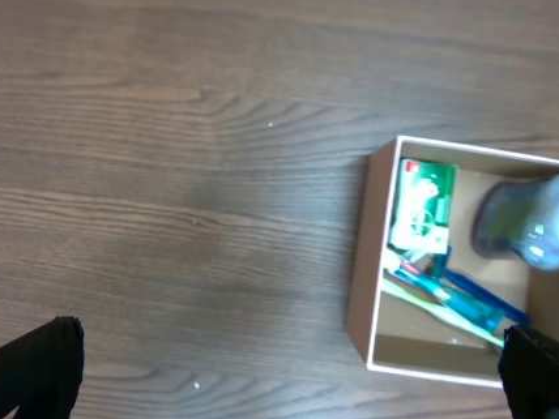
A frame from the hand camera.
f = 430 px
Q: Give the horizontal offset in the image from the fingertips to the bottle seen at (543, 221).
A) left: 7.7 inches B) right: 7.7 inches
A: B
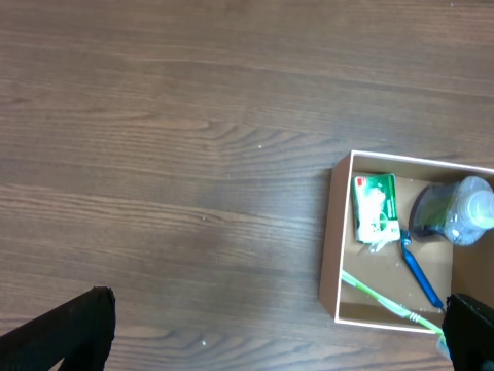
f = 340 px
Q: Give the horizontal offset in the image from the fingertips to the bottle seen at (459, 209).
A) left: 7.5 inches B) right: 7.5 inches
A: B
